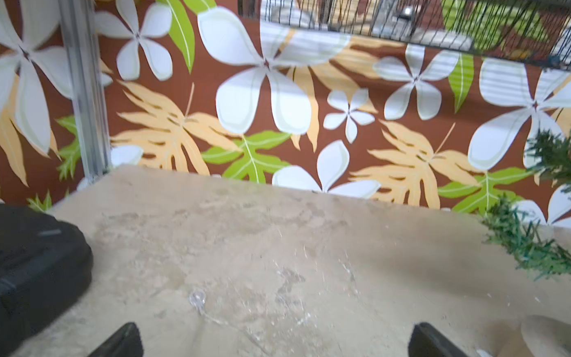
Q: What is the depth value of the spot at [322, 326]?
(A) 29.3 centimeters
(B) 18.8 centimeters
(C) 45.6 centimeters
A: (A)
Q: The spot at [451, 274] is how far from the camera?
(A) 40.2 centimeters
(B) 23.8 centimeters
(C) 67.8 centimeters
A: (A)
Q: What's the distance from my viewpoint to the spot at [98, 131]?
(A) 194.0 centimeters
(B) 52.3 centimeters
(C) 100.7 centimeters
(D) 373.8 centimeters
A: (B)
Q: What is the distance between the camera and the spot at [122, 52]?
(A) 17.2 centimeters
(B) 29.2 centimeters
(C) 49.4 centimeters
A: (C)
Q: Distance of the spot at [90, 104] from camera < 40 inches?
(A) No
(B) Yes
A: (B)
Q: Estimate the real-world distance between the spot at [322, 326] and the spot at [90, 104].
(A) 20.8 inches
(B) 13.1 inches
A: (A)
